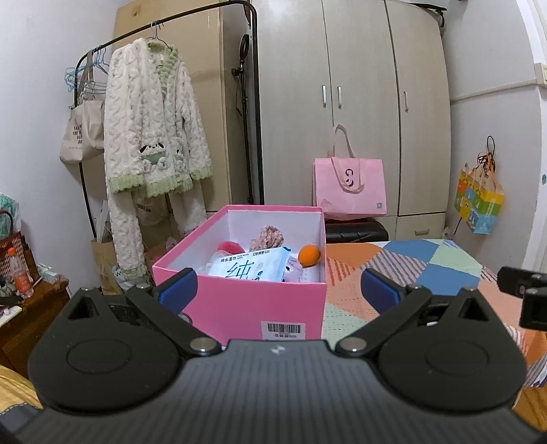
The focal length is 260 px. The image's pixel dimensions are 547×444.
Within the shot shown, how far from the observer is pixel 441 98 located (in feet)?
3.485

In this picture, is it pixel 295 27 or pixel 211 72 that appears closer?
pixel 295 27

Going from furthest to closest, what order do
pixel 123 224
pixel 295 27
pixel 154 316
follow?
pixel 295 27 > pixel 123 224 > pixel 154 316

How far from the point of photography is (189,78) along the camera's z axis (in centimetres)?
103.1

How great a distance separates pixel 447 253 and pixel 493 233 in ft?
2.164

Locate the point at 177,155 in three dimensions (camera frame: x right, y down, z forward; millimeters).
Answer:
(-417, -234, 1007)

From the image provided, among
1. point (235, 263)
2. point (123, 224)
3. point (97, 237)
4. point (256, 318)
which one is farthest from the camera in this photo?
point (97, 237)

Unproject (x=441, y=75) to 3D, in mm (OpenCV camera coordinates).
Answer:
(898, -731, 1025)

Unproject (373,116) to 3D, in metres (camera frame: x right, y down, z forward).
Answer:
(0.464, -0.450, 1.103)

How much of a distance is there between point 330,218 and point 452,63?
1.148 meters

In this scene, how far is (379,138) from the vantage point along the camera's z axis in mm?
1130

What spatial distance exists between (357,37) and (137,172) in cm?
115.0

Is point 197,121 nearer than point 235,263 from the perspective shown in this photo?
No

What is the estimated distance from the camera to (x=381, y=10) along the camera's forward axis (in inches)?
36.90

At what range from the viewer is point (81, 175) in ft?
3.561

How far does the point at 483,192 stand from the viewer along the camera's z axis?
2.598ft

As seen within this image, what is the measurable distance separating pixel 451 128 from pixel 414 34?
0.566m

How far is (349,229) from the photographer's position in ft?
3.445

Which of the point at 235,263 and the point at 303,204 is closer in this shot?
the point at 235,263

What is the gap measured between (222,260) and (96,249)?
1132 mm

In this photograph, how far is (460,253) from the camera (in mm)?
478

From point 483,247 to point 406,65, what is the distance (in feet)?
3.187

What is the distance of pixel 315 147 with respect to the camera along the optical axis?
114.3 cm
